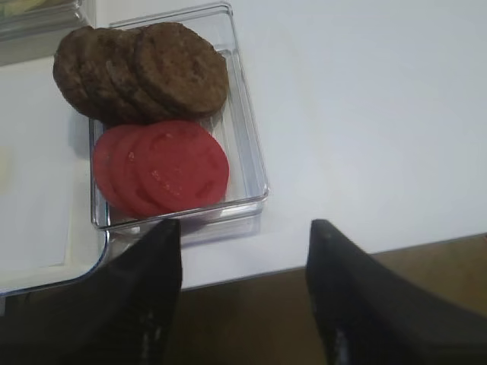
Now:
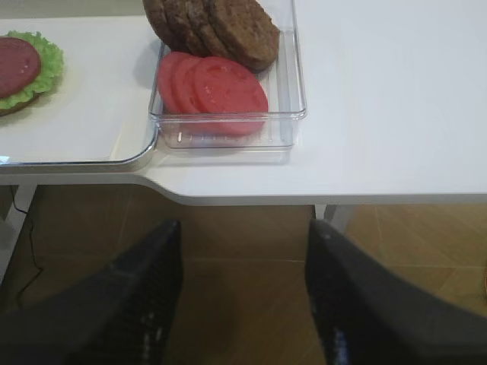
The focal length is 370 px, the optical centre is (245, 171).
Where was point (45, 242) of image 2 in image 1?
hidden
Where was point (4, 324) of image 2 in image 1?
on the gripper
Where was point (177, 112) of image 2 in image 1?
[125, 213]
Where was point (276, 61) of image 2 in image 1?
[228, 96]
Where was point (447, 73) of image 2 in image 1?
[419, 78]
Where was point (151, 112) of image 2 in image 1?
[95, 222]
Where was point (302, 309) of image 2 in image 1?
hidden
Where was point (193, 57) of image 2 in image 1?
[130, 130]
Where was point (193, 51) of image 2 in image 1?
[129, 120]
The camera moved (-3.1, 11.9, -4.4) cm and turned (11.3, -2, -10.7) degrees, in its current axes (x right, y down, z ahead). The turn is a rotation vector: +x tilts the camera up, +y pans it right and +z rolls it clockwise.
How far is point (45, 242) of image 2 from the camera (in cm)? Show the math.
Same point in image 1: hidden, so can't triangulate
Estimated depth: about 122.1 cm
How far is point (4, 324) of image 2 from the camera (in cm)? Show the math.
Same point in image 1: it moves with the camera, so can't triangulate
Estimated depth: about 6.0 cm
